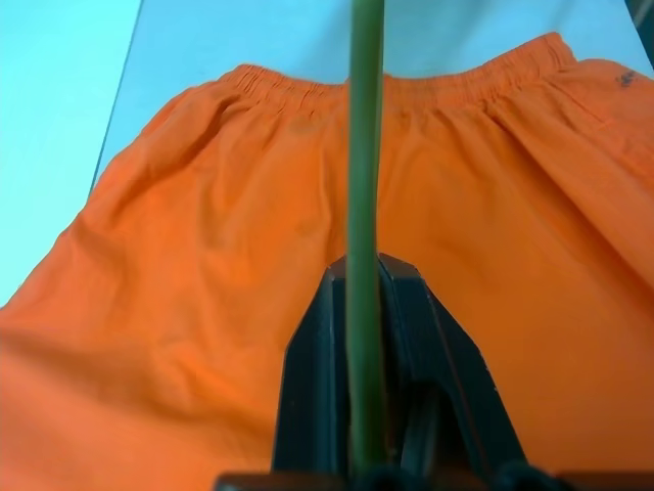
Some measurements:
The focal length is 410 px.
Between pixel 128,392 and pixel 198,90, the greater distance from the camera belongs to pixel 198,90.
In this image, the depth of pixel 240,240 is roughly 0.224 metres.
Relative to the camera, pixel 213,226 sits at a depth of 0.236 metres.
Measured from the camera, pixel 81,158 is 0.313 metres away.
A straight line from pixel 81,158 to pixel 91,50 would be 0.125 metres long.
